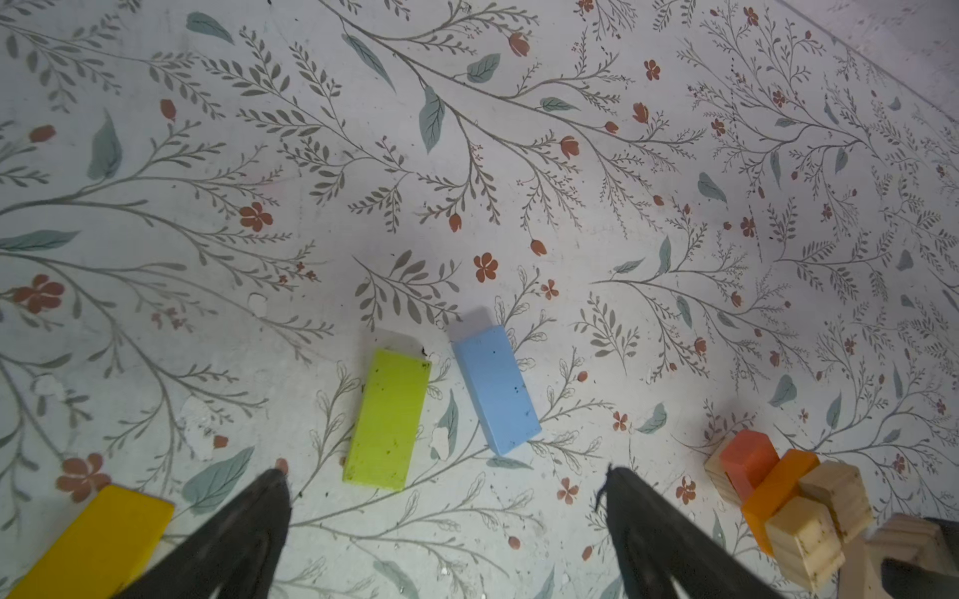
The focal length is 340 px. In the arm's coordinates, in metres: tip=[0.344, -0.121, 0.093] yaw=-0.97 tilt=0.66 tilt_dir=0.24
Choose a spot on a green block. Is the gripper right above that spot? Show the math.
Green block: pixel (386, 420)
Going straight down, the gripper lands at: (407, 428)
Offset right in the image ~ -0.010 m
Offset up in the image ~ 0.005 m
Image right, in the arm's axes = (cos(yaw), sin(yaw)) = (cos(-0.97), sin(-0.97)) = (0.565, -0.825)
Image up, in the arm's axes = (-sin(yaw), cos(yaw)) = (0.825, 0.565)
Move = offset right * image right + offset up * image up = -0.010 * (0.565, -0.825) + 0.005 * (0.825, 0.565) = (-0.002, 0.011) m
New position = tip + move = (0.344, -0.121) + (-0.002, 0.011) = (0.342, -0.110) m
Distance to move = sqrt((-0.002)**2 + 0.011**2) = 0.011 m
Lined up (within 0.02 m)? 0.011 < 0.02, so yes
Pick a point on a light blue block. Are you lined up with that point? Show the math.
Light blue block: pixel (496, 388)
Going straight down, the gripper lands at: (407, 428)
Offset right in the image ~ 0.048 m
Offset up in the image ~ 0.017 m
Image right, in the arm's axes = (cos(yaw), sin(yaw)) = (cos(-0.97), sin(-0.97)) = (0.565, -0.825)
Image up, in the arm's axes = (-sin(yaw), cos(yaw)) = (0.825, 0.565)
Move = offset right * image right + offset up * image up = 0.048 * (0.565, -0.825) + 0.017 * (0.825, 0.565) = (0.041, -0.030) m
New position = tip + move = (0.344, -0.121) + (0.041, -0.030) = (0.385, -0.151) m
Distance to move = sqrt(0.041**2 + (-0.030)**2) = 0.051 m
Lined up (within 0.02 m)? 0.051 >= 0.02, so no
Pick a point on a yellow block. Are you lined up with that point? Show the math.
Yellow block: pixel (99, 539)
Going straight down, the gripper lands at: (407, 428)
Offset right in the image ~ -0.121 m
Offset up in the image ~ -0.033 m
Image right, in the arm's axes = (cos(yaw), sin(yaw)) = (cos(-0.97), sin(-0.97)) = (0.565, -0.825)
Image up, in the arm's axes = (-sin(yaw), cos(yaw)) = (0.825, 0.565)
Move = offset right * image right + offset up * image up = -0.121 * (0.565, -0.825) + (-0.033) * (0.825, 0.565) = (-0.096, 0.081) m
New position = tip + move = (0.344, -0.121) + (-0.096, 0.081) = (0.248, -0.040) m
Distance to move = sqrt((-0.096)**2 + 0.081**2) = 0.126 m
Lined up (within 0.02 m)? 0.126 >= 0.02, so no
